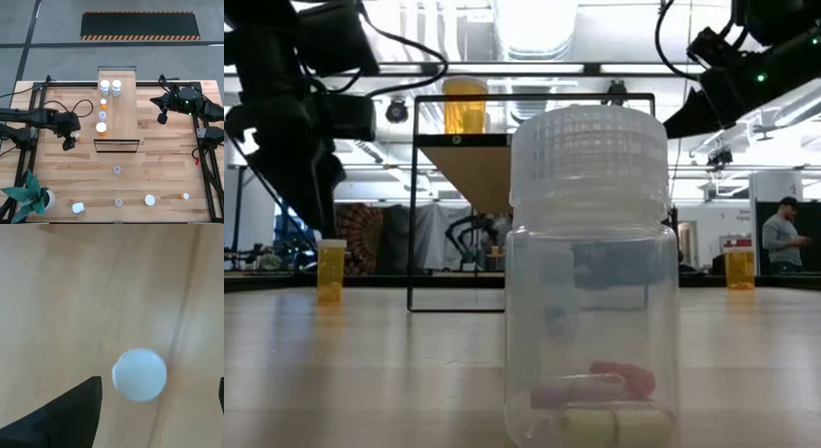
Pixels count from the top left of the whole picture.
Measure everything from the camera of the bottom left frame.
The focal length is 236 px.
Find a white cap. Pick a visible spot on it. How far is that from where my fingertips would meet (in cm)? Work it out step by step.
Where the fingertips would meet: at (162, 386), depth ≈ 11.0 cm
White cap: at (138, 374), depth ≈ 11.2 cm
Ahead = object depth − fingertip depth = 11.2 − 11.0 = 0.2 cm
Right of the fingertips ≈ -1.1 cm
Down from the fingertips ≈ -0.6 cm
Distance = √(ahead² + right² + down²) = √(0.2² + (-1.1)² + (-0.6)²) = 1.3 cm
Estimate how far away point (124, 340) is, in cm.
17.5
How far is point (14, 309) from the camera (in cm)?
17.0
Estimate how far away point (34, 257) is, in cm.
17.1
